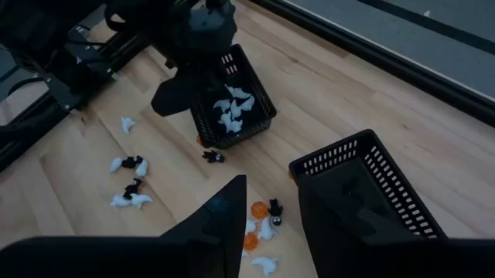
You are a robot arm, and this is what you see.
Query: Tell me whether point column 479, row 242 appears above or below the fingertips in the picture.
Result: below
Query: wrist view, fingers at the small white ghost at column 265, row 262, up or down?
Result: down
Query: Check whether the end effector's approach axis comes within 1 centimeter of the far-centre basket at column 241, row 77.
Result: no
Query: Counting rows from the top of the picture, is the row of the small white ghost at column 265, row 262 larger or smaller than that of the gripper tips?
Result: larger
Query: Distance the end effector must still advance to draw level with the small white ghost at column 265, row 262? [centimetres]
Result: 14.7 centimeters
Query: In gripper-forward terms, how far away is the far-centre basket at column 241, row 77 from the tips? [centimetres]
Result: 36.3 centimeters
